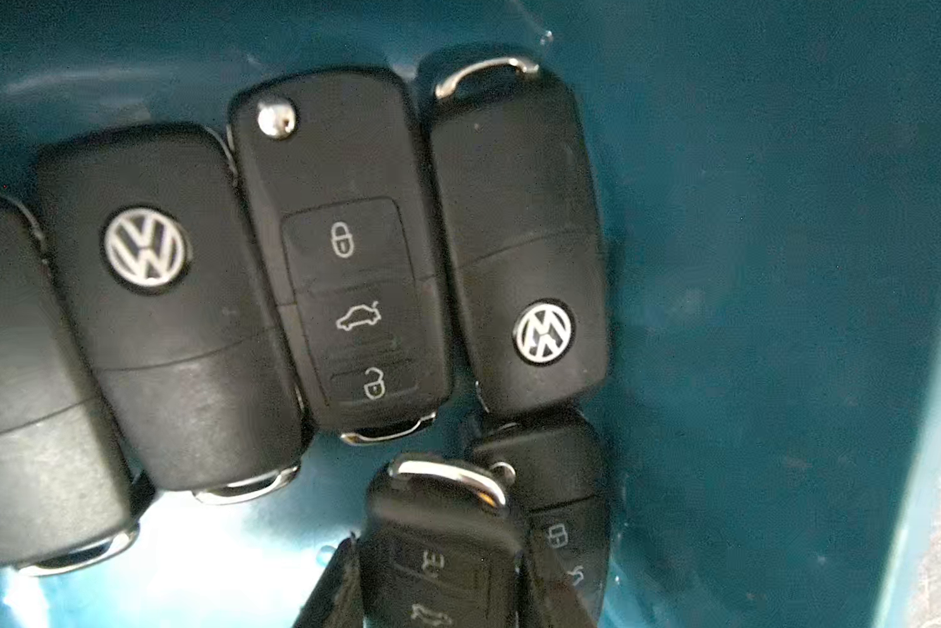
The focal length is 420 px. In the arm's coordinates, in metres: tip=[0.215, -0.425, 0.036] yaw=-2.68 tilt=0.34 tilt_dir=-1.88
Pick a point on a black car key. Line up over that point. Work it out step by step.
Black car key: pixel (437, 592)
Spot straight below the gripper: (441, 565)
Offset right in the image ≈ -0.005 m
Offset up in the image ≈ 0.006 m, after correcting for the viewing angle (in raw pixels, the point is below the landing spot)
Image right, in the arm's axes = (cos(yaw), sin(yaw)) = (cos(-2.68), sin(-2.68)) = (-0.895, -0.445)
Image up, in the arm's axes = (-sin(yaw), cos(yaw)) = (0.445, -0.895)
Move = offset right × image right + offset up × image up = -0.005 × (-0.895, -0.445) + 0.006 × (0.445, -0.895) = (0.007, -0.003) m
New position = tip + move = (0.215, -0.425) + (0.007, -0.003) = (0.222, -0.428) m
Length of the move = √(0.007² + (-0.003)²) = 0.008 m
Lined up to begin with (within 0.02 m)? 0.008 < 0.02, so yes
